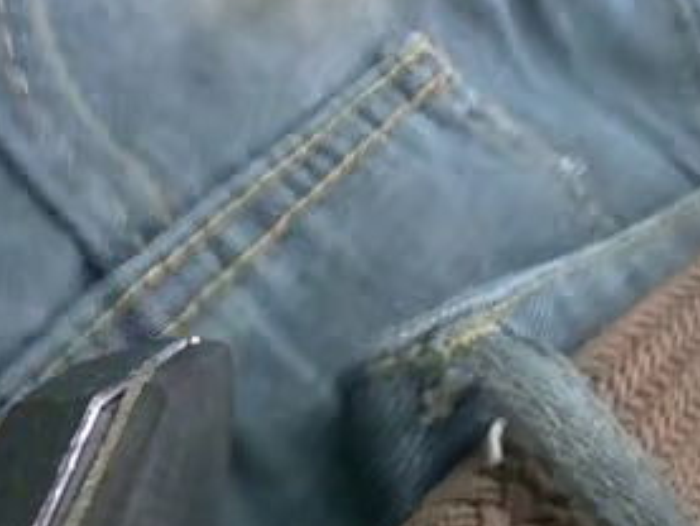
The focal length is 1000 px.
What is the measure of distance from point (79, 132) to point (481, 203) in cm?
6.5

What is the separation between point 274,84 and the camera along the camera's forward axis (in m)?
0.152

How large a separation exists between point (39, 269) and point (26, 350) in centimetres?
1.1

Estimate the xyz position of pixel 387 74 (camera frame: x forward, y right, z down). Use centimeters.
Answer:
(16.9, 0.6, -3.1)

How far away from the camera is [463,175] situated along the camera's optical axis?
163 mm

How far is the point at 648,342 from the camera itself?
0.120m

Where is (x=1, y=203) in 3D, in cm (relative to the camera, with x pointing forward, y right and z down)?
(11.3, -3.8, -0.6)

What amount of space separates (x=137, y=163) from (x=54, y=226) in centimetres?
1.7

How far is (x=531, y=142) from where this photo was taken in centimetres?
18.1

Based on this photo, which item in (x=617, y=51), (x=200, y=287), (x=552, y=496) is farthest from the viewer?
(x=617, y=51)

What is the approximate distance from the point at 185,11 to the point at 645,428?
3.43 inches

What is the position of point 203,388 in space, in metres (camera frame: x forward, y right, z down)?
(0.085, -0.012, 0.011)

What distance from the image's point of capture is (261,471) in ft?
0.381

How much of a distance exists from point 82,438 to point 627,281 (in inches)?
3.33

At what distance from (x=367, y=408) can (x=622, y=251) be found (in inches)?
1.71

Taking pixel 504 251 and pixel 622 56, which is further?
pixel 622 56

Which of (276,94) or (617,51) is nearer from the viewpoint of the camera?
(276,94)

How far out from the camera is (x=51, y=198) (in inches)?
4.62

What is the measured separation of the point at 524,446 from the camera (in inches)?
3.96

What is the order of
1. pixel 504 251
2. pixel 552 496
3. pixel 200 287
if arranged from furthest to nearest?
1. pixel 504 251
2. pixel 200 287
3. pixel 552 496

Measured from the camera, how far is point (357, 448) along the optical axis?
12.0 cm

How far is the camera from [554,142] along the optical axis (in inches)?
7.32

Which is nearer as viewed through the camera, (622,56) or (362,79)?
(362,79)
